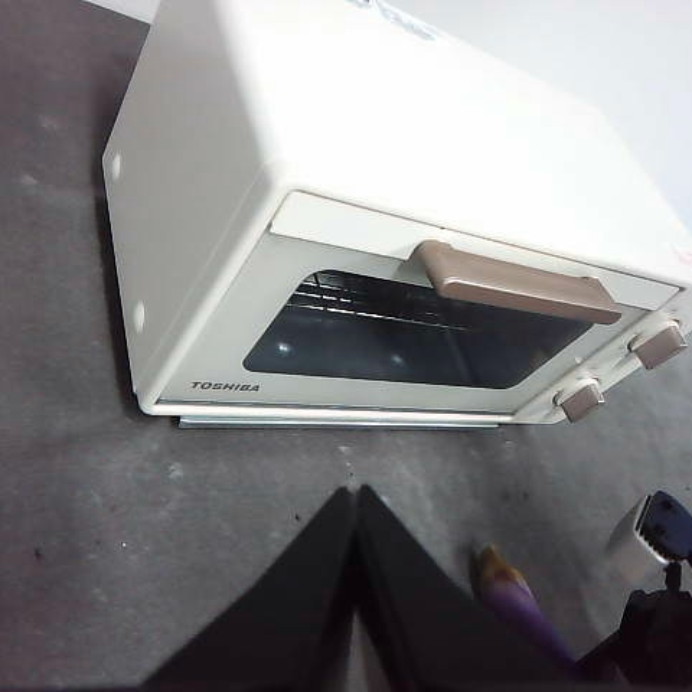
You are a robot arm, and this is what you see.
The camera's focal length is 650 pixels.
TCP advance needed to reach the oven at <359, 173> ... 0.173 meters.
